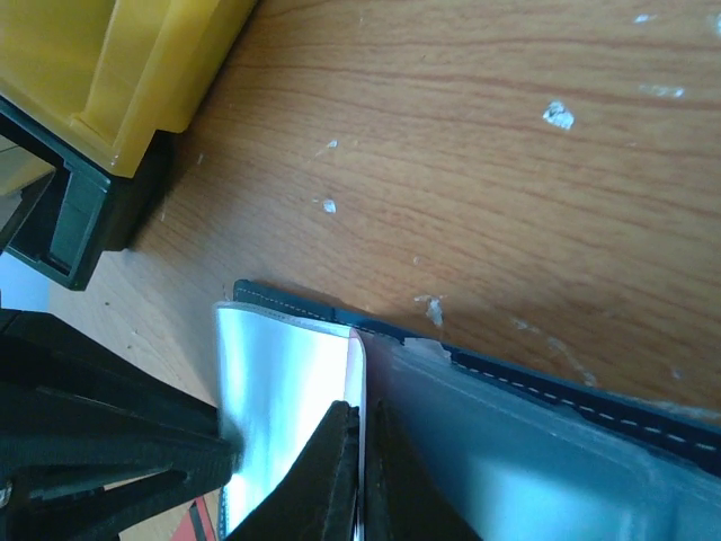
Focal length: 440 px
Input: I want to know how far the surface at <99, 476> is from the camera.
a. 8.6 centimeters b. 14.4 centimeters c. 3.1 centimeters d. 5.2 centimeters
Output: b.
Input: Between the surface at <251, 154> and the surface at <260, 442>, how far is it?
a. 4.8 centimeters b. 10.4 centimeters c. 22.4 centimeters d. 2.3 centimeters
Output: b.
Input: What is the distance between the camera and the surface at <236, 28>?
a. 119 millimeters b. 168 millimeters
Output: b.
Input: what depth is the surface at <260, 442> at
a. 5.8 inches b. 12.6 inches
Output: a.
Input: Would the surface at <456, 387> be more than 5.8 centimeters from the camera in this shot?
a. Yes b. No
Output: a.
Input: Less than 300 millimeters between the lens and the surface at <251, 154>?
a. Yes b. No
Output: a.
